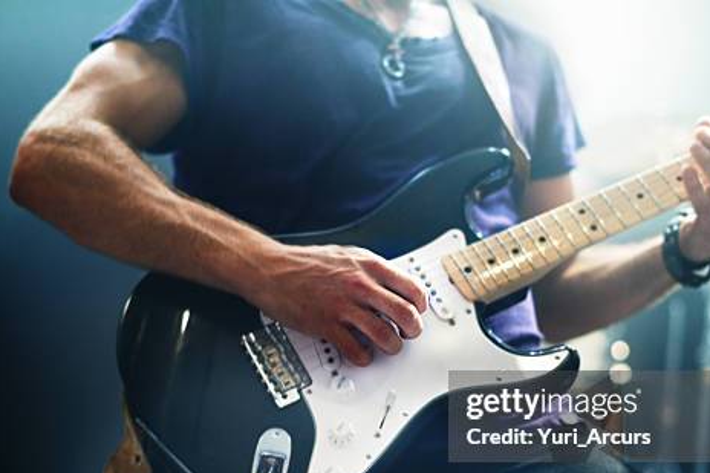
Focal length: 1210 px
How long would a straight line from the guitar bridge at (277, 363) to the white pickguard at (394, 380) be? I need it in m. Roughly is fine. Number only. 0.11
Range to the wristwatch? I need it in m. Roughly is fine. Number only. 1.28
Find the distance between the spot at (479, 358) and the camera. I need it in m. Roughly is fine. Number only. 1.12
distance from camera to the white pickguard? I need it in m. Roughly is fine. Number only. 1.11
Give an estimate of the distance between the spot at (479, 358) and the wristwatch at (684, 264). I need it in m. Roughly is fine. Number only. 0.30
